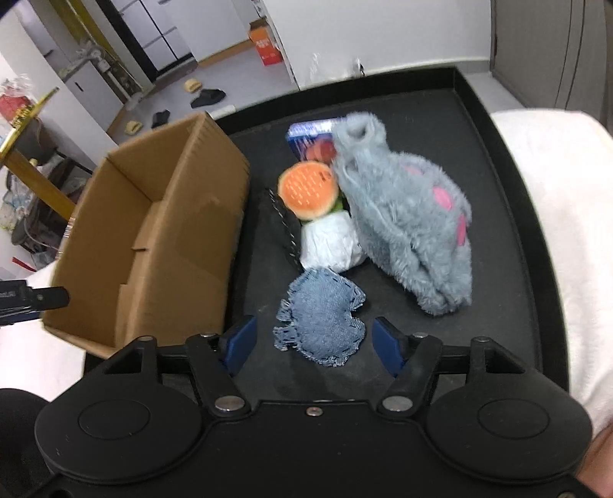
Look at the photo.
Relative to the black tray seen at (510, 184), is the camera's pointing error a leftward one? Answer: yes
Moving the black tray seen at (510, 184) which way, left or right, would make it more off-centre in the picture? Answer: right
